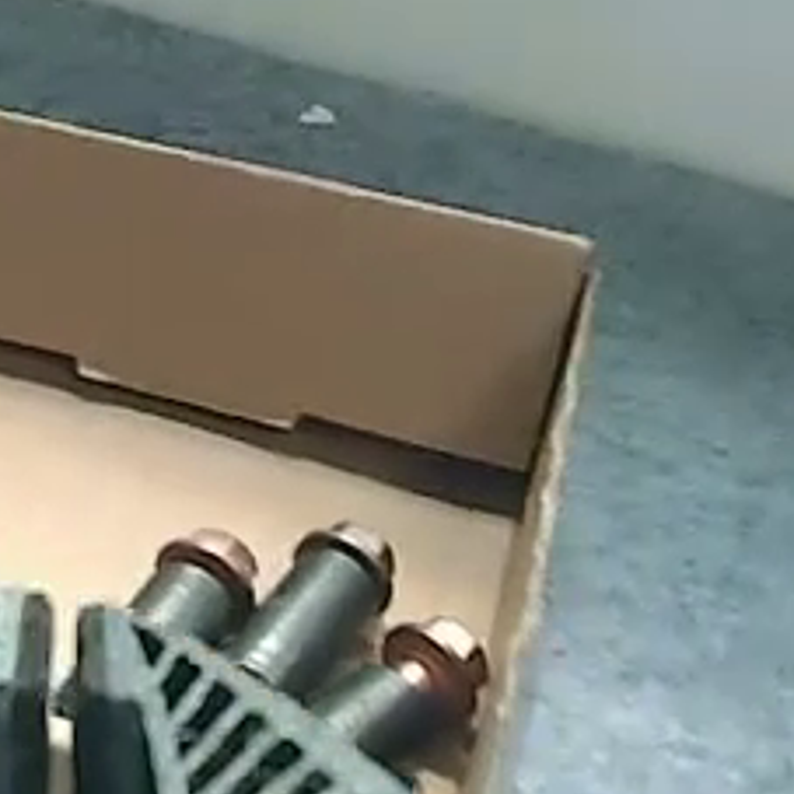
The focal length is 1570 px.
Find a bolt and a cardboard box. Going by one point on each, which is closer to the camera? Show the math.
Bolt: pixel (330, 592), depth ≈ 28.3 cm
Cardboard box: pixel (159, 344), depth ≈ 34.2 cm
Compare the depths: 28.3 < 34.2
Answer: bolt
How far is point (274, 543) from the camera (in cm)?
31.6
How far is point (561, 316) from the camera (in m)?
0.317
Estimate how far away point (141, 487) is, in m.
0.325
